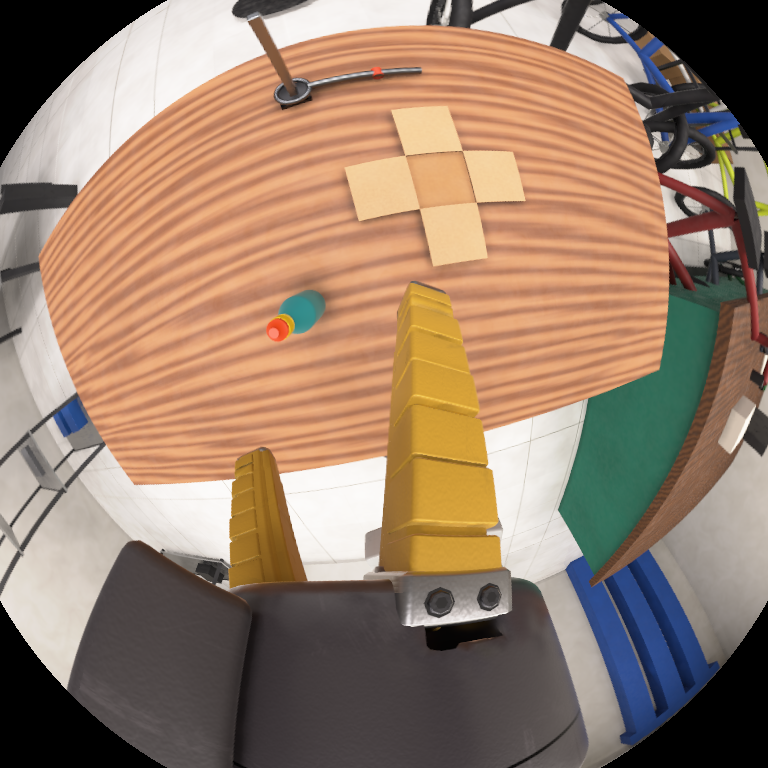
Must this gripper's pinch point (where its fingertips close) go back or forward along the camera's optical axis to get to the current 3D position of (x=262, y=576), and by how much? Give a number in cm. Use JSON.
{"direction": "back", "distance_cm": 7.4}

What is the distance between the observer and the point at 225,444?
557 millimetres

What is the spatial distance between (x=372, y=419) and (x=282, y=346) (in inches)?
9.04

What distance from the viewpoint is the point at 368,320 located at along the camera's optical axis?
45.1 centimetres

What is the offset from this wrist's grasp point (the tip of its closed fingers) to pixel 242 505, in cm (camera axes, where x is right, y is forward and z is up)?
(-5.6, -4.3, -2.6)

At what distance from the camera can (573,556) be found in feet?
9.505

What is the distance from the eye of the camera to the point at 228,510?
182.8 cm

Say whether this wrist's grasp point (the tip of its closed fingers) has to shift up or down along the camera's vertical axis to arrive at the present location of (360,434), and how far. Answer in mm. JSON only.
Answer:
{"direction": "down", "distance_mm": 81}

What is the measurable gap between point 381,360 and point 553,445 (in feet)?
5.894

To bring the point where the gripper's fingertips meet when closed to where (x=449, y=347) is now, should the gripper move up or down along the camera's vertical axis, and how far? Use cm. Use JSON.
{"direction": "up", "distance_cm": 3.6}

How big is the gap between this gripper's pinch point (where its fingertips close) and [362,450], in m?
0.454

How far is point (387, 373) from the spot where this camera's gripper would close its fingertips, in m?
0.361

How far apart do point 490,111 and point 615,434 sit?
1.806 m

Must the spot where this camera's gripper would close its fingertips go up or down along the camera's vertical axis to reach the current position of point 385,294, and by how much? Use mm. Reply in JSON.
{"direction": "up", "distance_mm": 178}

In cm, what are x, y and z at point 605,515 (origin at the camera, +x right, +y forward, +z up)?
(164.5, 131.5, -97.7)

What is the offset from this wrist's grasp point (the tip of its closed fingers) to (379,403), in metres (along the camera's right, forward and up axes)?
(-0.003, 0.385, -0.012)

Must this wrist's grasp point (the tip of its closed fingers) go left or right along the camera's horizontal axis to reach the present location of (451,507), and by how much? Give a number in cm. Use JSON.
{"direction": "right", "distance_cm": 1.7}

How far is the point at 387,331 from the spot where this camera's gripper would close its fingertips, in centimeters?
34.4

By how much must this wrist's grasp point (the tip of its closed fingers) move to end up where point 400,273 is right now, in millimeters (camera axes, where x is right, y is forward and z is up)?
(33, 279, 211)

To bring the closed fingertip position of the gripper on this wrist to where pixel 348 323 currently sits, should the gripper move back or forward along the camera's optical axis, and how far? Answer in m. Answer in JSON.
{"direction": "forward", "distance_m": 0.313}
